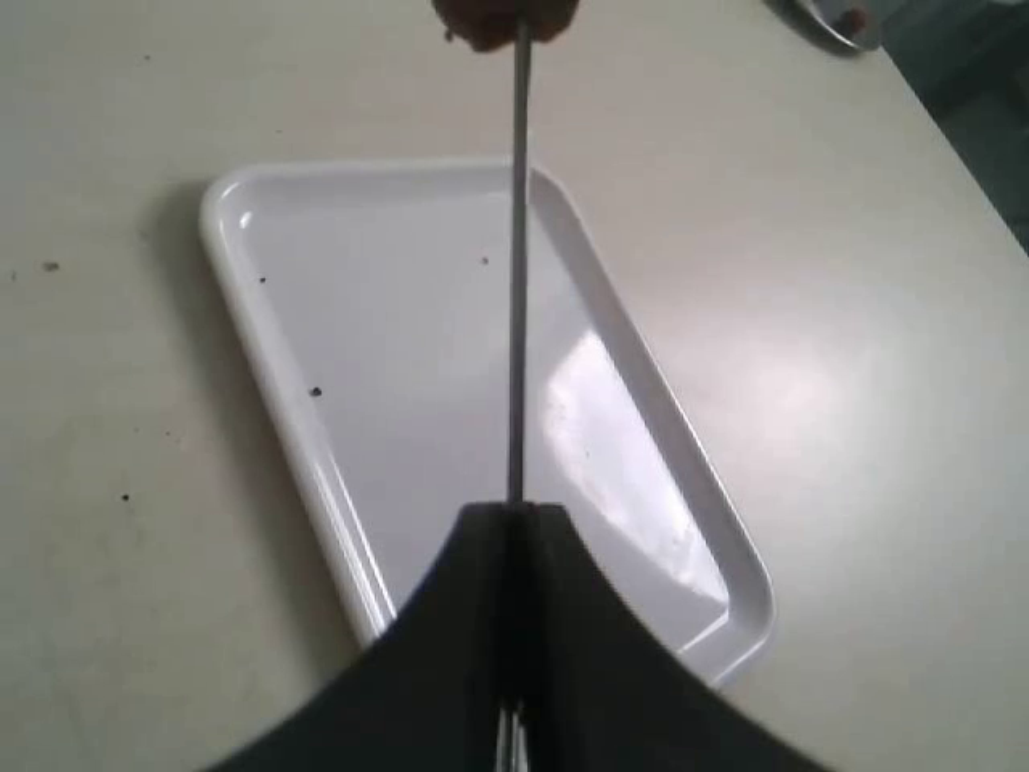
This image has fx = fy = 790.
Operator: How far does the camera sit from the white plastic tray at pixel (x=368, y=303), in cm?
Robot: about 32.3 centimetres
